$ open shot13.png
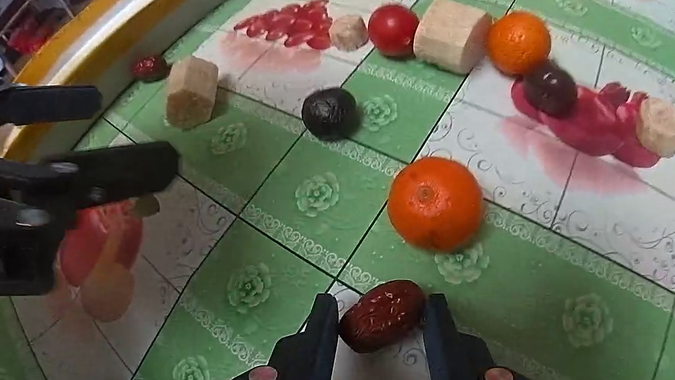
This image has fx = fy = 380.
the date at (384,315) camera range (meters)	0.12
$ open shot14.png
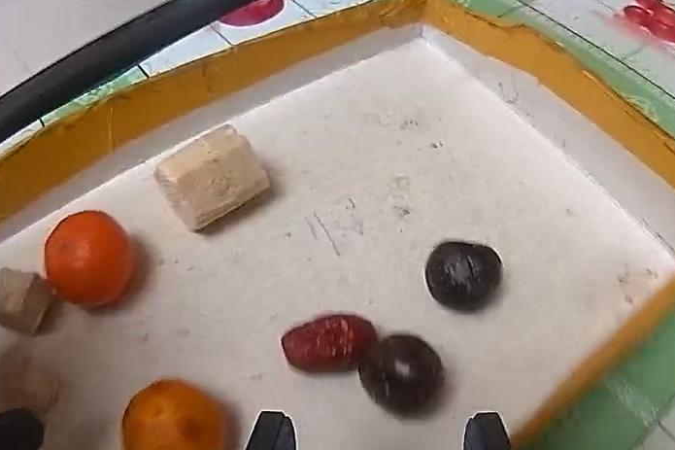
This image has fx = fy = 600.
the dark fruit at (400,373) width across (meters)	0.03
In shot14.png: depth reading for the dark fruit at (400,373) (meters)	0.17
